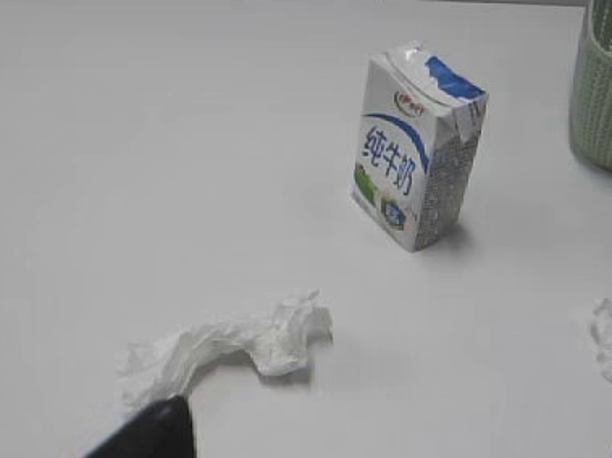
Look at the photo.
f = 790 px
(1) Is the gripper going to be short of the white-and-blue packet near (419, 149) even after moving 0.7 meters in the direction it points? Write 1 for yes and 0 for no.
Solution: 0
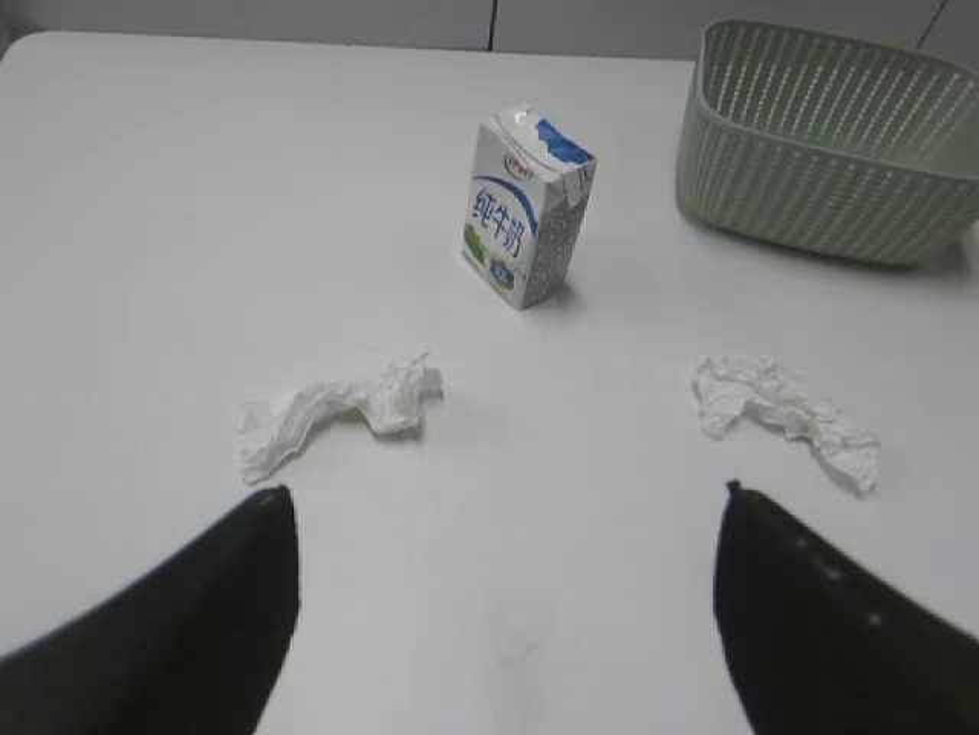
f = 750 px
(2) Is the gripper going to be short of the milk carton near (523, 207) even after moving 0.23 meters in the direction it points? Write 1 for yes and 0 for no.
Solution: 1
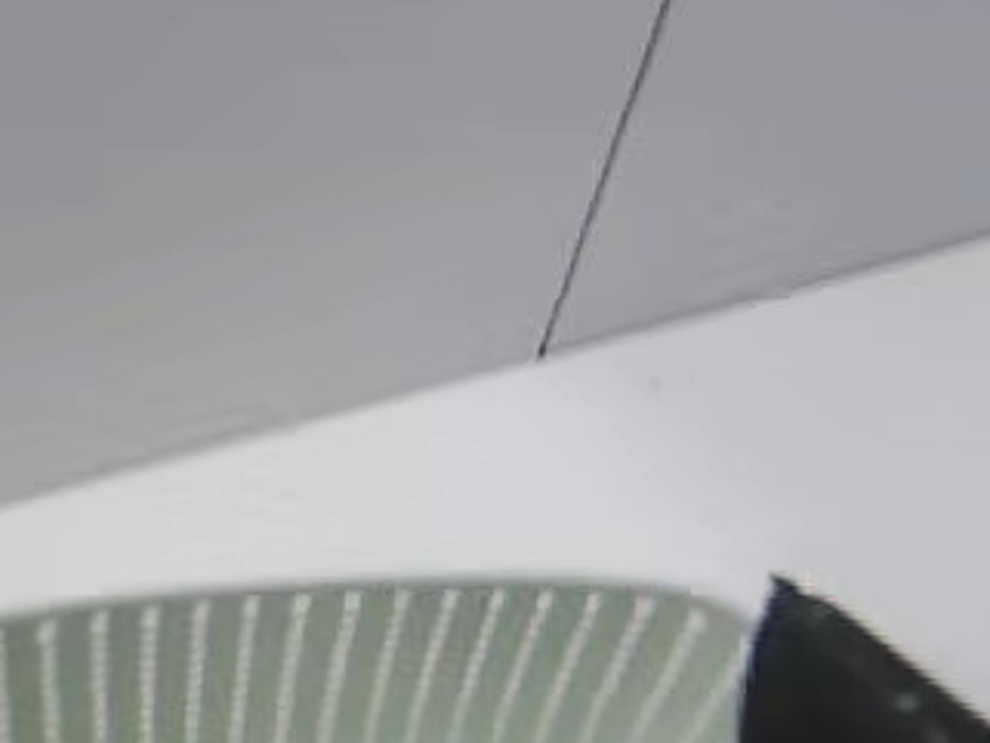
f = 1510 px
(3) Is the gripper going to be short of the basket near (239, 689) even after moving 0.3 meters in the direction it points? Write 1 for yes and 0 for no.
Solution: 0
